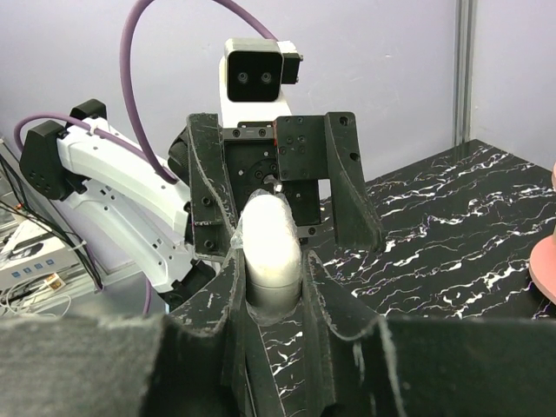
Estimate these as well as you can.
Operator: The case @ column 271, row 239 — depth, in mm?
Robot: roughly 132 millimetres
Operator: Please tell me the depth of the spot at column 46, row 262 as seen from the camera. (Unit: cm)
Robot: roughly 89.2 centimetres
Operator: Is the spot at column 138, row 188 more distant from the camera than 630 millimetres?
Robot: no
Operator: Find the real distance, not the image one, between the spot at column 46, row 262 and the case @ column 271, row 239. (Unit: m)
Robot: roughly 0.987 metres
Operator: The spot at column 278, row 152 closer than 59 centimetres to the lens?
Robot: yes
